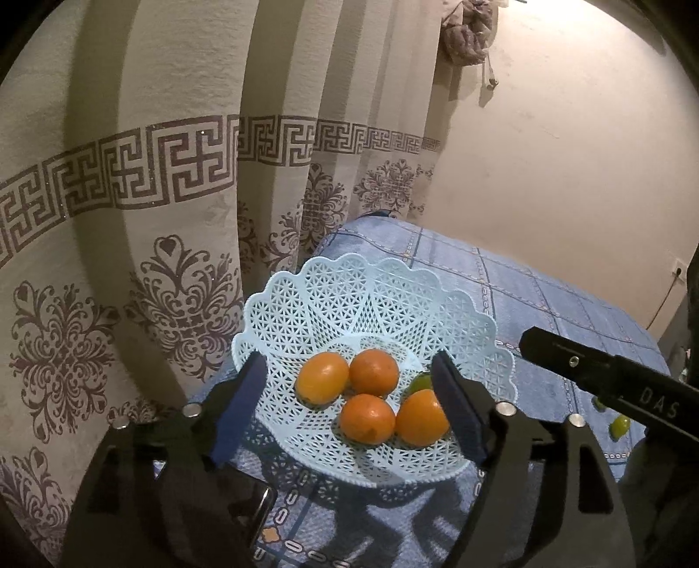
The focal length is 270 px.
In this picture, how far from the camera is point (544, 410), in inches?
8.0 in.
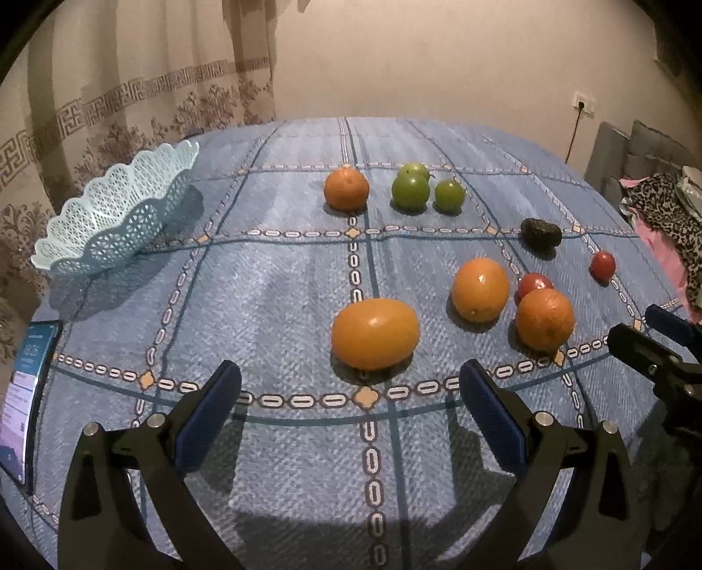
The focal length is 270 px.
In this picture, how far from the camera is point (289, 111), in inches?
37.9 in.
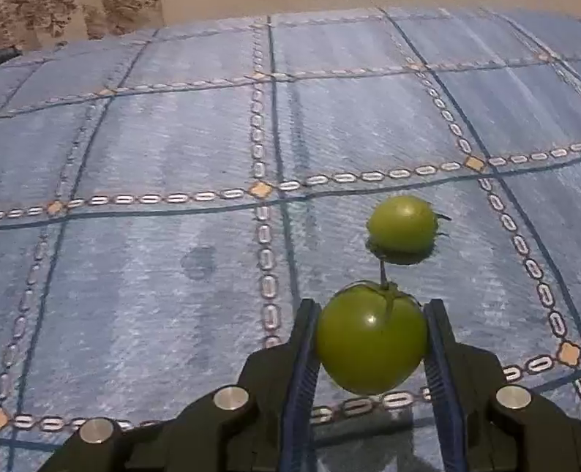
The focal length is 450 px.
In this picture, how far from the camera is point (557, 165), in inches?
9.5 in.
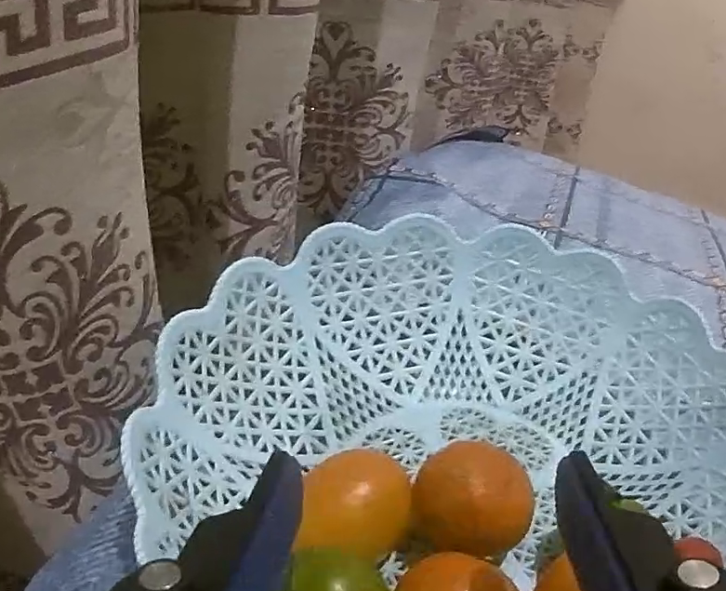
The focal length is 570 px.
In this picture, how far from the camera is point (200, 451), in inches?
6.6 in.
